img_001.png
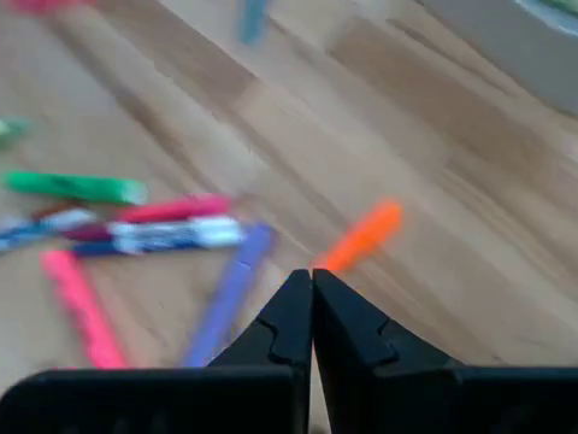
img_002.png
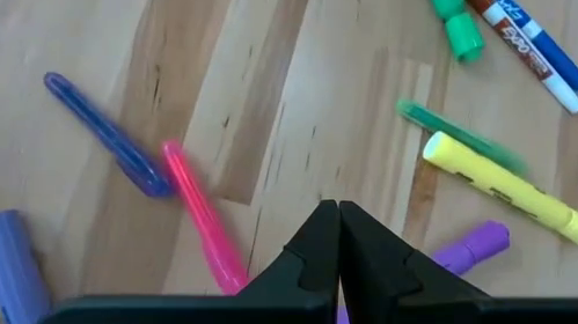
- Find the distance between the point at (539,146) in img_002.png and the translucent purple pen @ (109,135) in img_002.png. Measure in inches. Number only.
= 10.0
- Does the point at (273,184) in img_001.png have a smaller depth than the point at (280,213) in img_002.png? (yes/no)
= no
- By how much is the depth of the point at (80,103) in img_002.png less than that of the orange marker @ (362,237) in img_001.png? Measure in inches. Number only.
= 1.6
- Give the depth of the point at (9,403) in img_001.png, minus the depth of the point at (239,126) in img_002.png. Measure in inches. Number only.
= -6.9
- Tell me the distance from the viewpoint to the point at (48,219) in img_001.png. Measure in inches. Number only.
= 11.6
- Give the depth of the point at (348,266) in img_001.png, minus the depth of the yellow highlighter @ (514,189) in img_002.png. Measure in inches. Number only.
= 1.4
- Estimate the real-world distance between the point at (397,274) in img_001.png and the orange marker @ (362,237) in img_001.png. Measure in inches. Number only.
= 1.2
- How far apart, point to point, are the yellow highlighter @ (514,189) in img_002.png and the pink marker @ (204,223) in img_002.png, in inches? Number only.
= 6.8
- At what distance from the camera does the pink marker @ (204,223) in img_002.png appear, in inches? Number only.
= 7.6
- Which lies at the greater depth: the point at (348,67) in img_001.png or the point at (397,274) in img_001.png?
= point at (348,67) in img_001.png
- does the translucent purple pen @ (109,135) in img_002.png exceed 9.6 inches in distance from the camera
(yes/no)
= no
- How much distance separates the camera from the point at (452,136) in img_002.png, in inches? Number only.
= 8.6
